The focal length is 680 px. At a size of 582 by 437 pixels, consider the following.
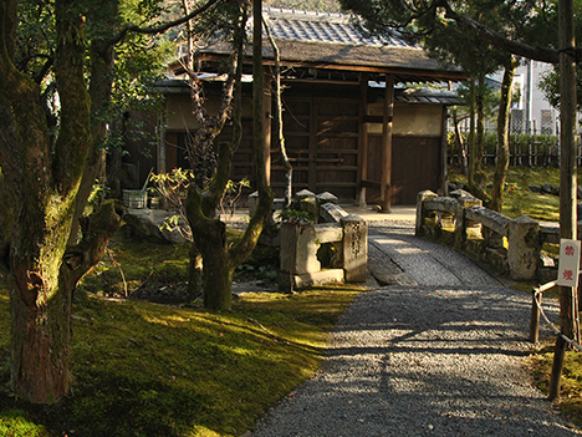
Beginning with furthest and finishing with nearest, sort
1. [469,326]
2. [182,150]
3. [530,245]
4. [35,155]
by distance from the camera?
1. [182,150]
2. [530,245]
3. [469,326]
4. [35,155]

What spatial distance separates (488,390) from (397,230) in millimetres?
9415

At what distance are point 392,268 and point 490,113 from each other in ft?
63.7

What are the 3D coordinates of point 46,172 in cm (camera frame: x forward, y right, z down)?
(426, -151, -28)

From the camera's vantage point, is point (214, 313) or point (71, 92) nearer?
point (71, 92)

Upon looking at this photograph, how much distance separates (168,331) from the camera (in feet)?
21.3

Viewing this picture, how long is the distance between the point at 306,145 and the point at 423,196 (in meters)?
5.06

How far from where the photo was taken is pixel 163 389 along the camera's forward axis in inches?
209

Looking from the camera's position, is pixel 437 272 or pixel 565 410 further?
pixel 437 272

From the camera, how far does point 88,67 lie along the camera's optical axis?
7546 millimetres

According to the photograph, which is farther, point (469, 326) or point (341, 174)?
point (341, 174)

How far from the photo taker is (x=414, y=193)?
20038 mm

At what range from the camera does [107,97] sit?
8217 mm

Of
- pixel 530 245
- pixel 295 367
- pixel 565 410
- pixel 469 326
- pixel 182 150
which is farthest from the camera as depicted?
pixel 182 150

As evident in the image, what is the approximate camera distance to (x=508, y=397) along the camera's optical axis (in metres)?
6.19

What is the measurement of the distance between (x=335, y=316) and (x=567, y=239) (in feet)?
10.8

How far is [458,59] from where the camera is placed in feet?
37.9

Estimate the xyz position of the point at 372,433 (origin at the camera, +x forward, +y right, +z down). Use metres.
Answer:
(5.27, 0.64, 1.69)

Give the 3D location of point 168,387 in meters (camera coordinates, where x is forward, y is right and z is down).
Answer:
(5.38, -0.97, 1.34)

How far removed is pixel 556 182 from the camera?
26862mm

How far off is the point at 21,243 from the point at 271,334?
388 cm

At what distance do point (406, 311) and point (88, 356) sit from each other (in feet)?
16.1

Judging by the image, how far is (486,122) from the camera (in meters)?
36.6
